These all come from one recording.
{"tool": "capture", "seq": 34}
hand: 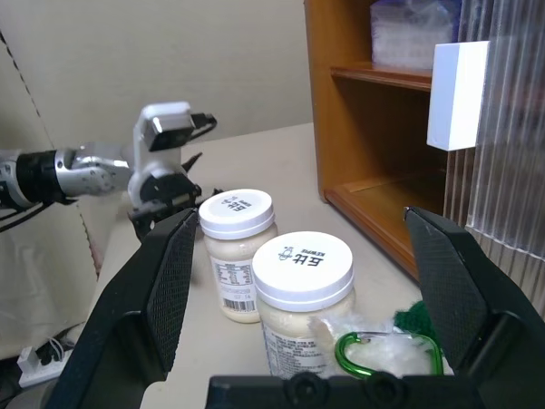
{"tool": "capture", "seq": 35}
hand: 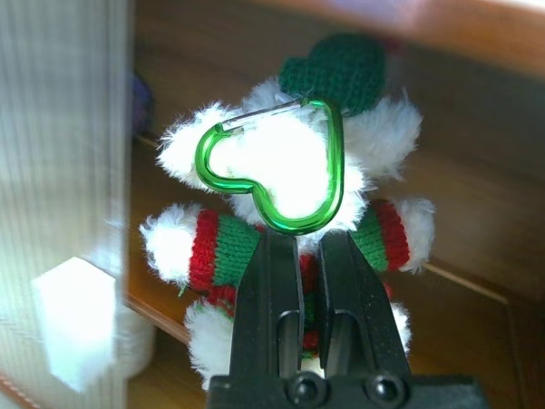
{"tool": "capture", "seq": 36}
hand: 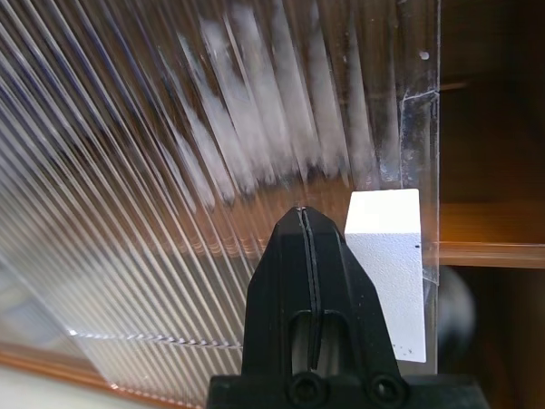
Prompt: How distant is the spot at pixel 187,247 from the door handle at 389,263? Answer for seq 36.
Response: Approx. 4.8 in.

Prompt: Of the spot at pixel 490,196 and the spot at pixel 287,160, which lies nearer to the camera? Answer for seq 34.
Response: The spot at pixel 490,196.

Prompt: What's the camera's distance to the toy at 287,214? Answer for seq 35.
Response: Approx. 3.8 in.

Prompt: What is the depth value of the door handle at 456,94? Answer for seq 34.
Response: Approx. 7.2 in.

